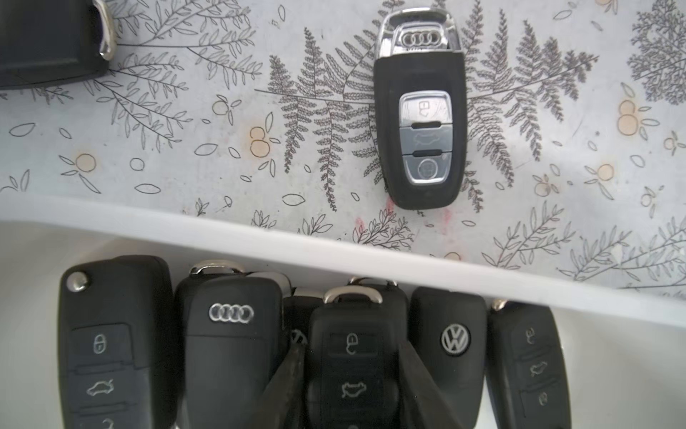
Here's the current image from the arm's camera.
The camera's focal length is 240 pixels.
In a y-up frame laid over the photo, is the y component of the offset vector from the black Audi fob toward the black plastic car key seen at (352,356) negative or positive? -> Negative.
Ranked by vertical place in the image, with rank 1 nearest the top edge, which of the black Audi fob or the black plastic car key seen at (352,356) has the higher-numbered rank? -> The black plastic car key.
